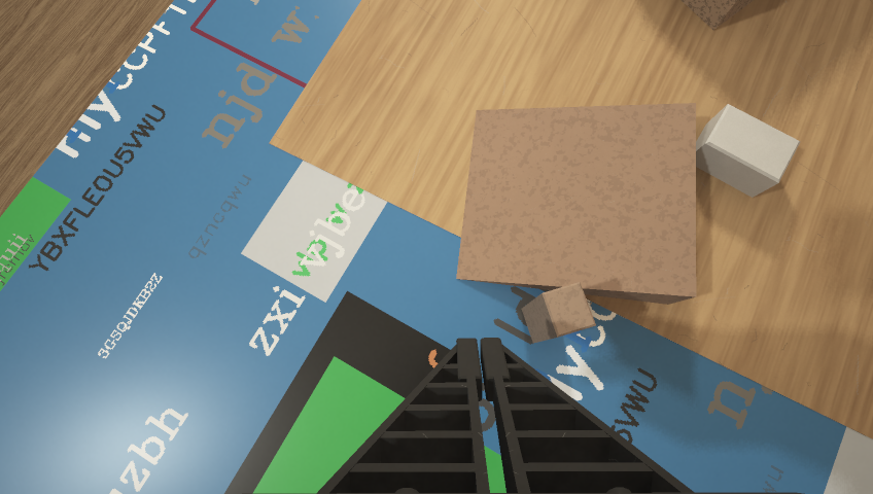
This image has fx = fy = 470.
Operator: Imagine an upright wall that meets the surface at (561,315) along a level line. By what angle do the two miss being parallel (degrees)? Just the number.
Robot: 90
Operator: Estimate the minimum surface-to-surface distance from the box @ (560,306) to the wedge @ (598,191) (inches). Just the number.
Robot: 0.2
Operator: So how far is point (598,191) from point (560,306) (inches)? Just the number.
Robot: 3.3
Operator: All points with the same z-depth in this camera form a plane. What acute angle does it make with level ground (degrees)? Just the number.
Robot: 14
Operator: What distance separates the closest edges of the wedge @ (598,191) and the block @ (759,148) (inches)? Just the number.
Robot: 0.3
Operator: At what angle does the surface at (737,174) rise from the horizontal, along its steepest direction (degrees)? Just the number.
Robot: 90
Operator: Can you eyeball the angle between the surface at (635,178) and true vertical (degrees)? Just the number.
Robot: 76
